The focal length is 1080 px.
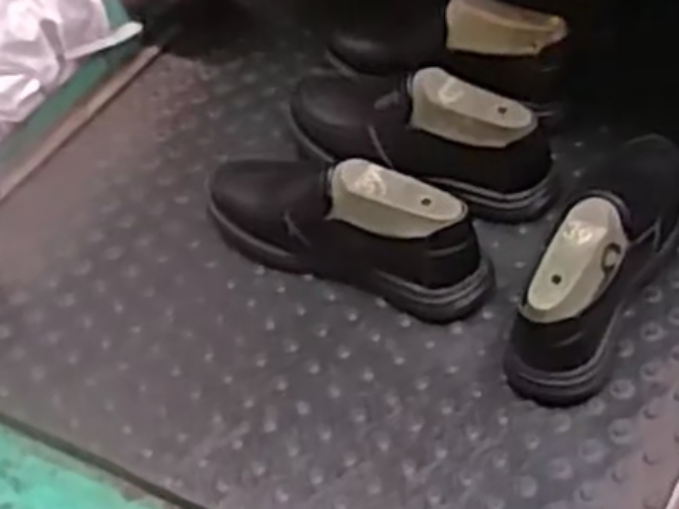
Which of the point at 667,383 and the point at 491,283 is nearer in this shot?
the point at 667,383

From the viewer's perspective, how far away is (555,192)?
0.984m

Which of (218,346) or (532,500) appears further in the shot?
(218,346)

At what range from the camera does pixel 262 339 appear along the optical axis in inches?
36.54

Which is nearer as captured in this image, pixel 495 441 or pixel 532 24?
pixel 495 441

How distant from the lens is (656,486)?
75.5cm

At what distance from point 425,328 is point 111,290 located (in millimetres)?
286

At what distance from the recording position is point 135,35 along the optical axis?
4.055ft

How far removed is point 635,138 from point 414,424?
0.367 metres

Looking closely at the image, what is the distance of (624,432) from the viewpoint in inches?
31.41

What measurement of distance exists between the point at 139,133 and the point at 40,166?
0.102 metres

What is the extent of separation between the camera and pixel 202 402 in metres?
0.889

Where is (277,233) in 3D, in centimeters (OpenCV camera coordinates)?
(-5.1, -1.7, 94.2)

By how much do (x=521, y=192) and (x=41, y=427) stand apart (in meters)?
0.452

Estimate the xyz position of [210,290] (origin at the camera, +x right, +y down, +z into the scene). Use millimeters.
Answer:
(-111, 33, 976)

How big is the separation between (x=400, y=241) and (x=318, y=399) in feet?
0.473

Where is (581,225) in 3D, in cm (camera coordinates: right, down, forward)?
(18.5, -2.3, 81.3)

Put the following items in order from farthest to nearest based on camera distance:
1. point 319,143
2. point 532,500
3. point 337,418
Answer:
point 319,143 > point 337,418 > point 532,500

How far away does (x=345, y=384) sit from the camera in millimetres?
877

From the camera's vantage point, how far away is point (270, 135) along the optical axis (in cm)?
110.1

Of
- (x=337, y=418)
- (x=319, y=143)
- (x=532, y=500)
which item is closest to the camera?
(x=532, y=500)

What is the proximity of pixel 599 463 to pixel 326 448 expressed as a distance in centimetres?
21.1

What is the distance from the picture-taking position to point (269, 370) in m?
0.901
